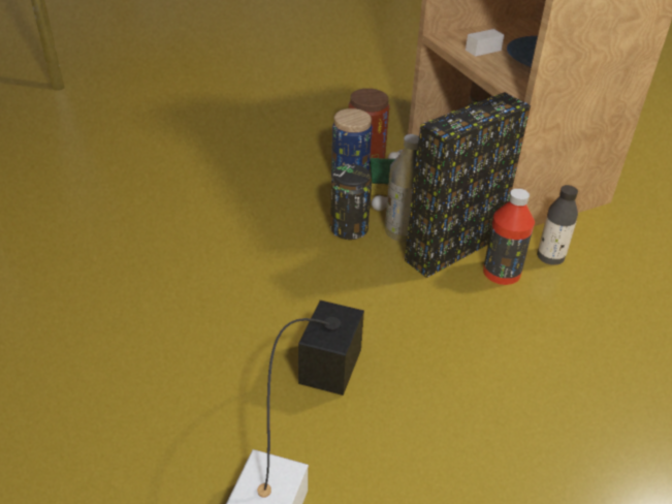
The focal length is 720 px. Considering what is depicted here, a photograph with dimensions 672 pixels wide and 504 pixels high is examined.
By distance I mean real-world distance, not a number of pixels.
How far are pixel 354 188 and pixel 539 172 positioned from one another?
342 mm

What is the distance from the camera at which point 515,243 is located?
3.935 feet

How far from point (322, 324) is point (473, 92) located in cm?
68.8

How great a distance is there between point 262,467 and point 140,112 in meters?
1.05

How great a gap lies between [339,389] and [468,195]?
15.72 inches

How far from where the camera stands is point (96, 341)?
1.13 m

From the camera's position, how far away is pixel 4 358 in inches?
43.35

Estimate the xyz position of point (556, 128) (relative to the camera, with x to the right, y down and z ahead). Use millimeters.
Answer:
(388, -217, 1254)

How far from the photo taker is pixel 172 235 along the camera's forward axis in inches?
52.69

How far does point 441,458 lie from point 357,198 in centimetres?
49.1

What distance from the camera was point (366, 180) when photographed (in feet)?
4.18

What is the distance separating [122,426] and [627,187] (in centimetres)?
110.7

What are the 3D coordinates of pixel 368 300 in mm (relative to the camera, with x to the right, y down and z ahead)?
(54, 81, 1220)

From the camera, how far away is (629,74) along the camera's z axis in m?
1.25

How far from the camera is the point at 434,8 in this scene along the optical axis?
1.41m

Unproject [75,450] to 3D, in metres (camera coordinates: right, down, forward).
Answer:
(-0.346, 0.264, 0.980)

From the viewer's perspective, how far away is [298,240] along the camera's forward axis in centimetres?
134.0

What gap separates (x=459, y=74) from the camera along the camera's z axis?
1538 millimetres
